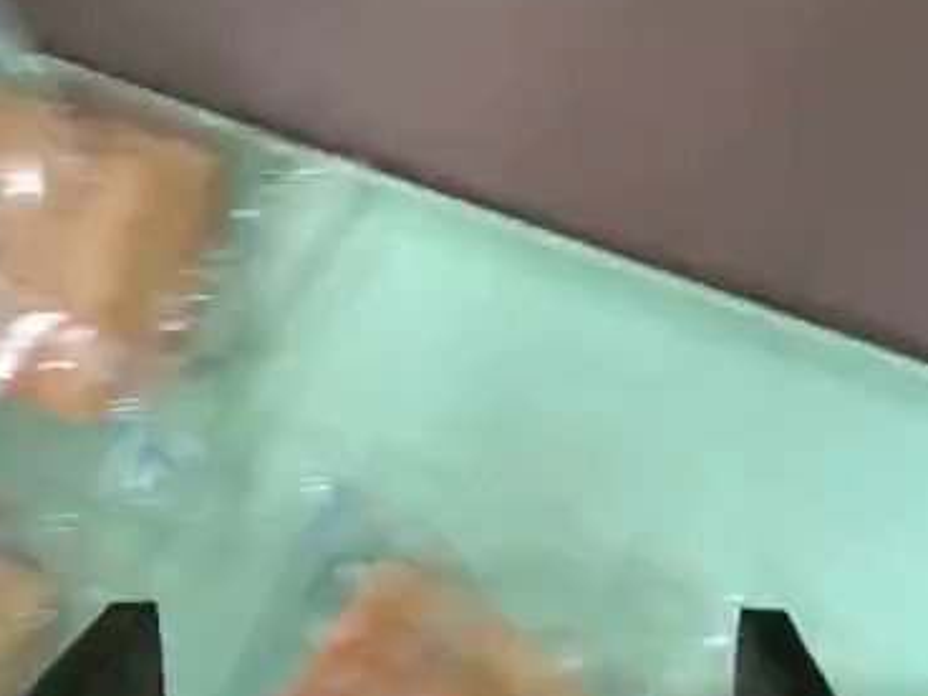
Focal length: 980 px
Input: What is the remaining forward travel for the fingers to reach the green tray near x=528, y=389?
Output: Roughly 12.9 centimeters ahead of the tips.
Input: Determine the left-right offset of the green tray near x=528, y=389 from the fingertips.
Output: Approximately 1.2 centimeters to the right.
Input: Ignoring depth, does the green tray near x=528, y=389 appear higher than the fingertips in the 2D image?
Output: Yes.
